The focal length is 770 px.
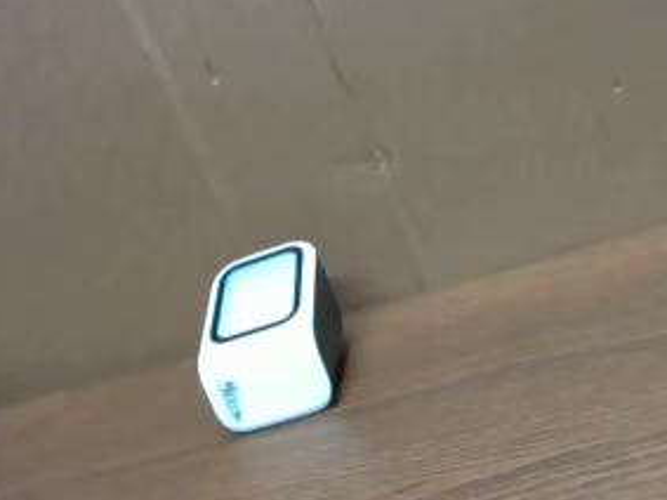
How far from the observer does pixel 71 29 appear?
64.8cm

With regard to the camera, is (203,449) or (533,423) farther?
(203,449)

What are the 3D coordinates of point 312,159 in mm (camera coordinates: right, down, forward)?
(-15, -73, 637)

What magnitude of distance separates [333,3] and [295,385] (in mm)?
280

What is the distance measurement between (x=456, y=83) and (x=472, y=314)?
17.5 centimetres

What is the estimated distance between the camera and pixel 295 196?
65.4 centimetres

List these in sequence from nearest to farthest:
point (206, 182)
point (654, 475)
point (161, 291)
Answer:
point (654, 475) < point (206, 182) < point (161, 291)

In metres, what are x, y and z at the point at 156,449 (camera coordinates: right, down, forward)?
(-0.132, 0.151, 0.591)

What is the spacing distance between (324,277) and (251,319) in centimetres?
6.8

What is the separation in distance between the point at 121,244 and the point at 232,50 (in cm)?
21.5

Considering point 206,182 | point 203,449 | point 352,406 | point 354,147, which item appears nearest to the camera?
point 352,406

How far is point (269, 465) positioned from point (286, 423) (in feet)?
0.159

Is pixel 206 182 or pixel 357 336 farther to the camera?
pixel 206 182

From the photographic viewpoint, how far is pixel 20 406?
814mm

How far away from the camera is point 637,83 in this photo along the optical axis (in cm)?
54.0

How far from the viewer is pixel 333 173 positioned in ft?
2.087

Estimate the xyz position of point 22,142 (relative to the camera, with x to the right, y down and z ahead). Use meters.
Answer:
(-0.265, -0.091, 0.706)

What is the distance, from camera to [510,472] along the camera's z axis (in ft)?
1.284

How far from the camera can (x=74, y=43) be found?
0.652 meters

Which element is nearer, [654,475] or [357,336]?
[654,475]

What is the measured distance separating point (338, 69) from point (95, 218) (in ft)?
0.884

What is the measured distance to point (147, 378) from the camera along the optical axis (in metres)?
0.734

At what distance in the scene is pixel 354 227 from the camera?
25.63 inches
